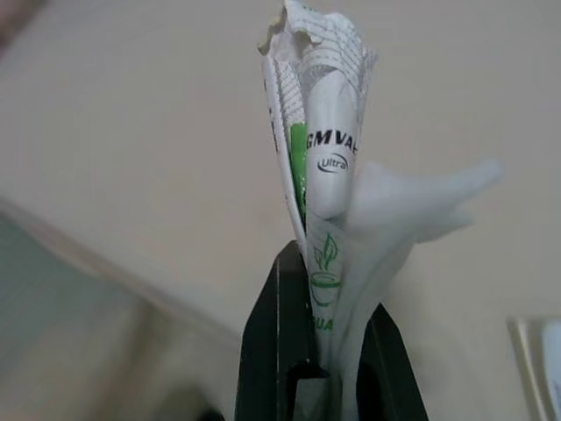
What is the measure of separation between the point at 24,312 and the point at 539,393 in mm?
1080

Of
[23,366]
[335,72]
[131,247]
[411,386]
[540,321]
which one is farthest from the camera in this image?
[23,366]

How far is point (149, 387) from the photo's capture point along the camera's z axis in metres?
0.843

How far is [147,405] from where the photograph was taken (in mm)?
832

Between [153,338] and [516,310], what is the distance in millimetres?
809

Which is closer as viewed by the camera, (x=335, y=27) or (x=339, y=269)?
(x=339, y=269)

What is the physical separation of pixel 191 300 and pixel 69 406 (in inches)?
29.58

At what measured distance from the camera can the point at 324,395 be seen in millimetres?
63

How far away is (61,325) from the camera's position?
876mm

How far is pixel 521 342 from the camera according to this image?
237 mm

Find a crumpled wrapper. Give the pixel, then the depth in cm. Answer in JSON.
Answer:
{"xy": [323, 189], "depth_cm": 7.1}

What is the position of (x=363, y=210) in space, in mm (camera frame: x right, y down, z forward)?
(18, 1, 76)

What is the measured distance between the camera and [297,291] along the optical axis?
7.4cm

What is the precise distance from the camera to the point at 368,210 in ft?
0.251

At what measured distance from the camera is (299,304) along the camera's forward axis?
0.232 feet

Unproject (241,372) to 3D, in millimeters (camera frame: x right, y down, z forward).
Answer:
(-7, 30, 63)

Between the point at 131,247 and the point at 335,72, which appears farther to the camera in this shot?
the point at 131,247
